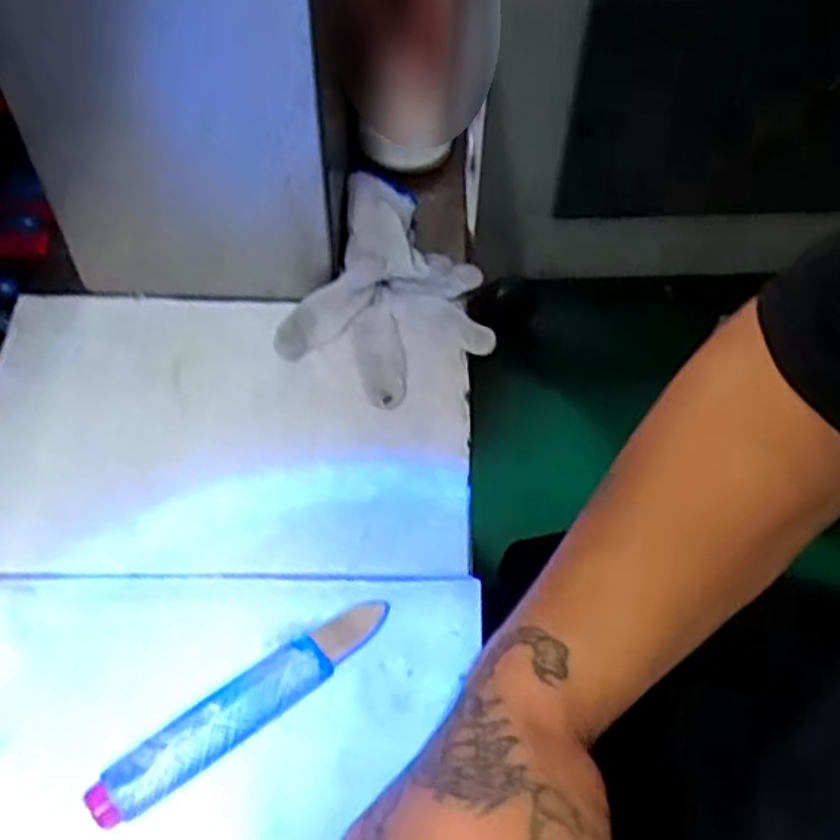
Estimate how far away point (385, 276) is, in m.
0.56
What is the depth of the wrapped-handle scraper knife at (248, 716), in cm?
42.9
